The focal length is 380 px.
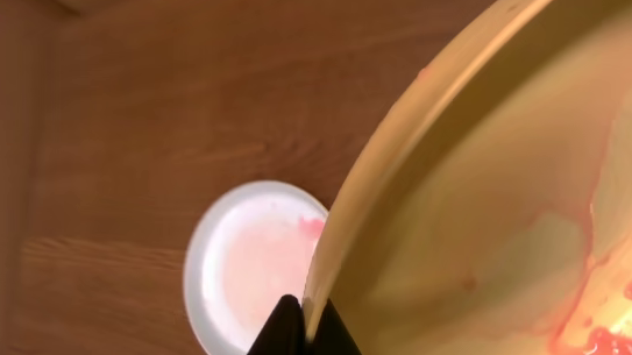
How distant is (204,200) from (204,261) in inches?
2.87

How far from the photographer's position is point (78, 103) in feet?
1.943

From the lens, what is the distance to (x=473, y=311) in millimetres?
128

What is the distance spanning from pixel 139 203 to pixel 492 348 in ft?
1.511

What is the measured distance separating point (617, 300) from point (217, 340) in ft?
1.111

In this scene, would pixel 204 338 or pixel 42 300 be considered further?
pixel 42 300

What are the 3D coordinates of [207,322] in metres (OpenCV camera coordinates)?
(-0.113, 0.151, 0.386)

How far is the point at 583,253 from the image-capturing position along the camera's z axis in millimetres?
134

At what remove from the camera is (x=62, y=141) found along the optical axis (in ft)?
1.953

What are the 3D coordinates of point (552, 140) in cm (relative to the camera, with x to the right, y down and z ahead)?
(6.9, -1.1, 11.2)

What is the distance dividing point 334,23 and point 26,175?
0.579 metres

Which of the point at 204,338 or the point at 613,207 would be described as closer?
the point at 613,207

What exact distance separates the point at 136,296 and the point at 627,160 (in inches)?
19.44

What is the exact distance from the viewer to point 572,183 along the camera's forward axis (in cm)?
12.1

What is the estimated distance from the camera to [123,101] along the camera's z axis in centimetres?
53.7

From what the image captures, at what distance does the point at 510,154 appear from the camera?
11.0cm

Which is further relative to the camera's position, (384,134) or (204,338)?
(204,338)

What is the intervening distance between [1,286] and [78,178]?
0.750ft

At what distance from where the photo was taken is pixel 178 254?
17.37 inches

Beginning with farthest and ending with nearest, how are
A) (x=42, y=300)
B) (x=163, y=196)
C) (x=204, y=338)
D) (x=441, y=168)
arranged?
(x=42, y=300) > (x=163, y=196) > (x=204, y=338) > (x=441, y=168)

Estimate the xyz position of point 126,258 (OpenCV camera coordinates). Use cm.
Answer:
(-24.6, 10.6, 48.1)

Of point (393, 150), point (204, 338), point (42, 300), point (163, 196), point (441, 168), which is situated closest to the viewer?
point (393, 150)

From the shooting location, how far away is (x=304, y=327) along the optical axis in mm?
78
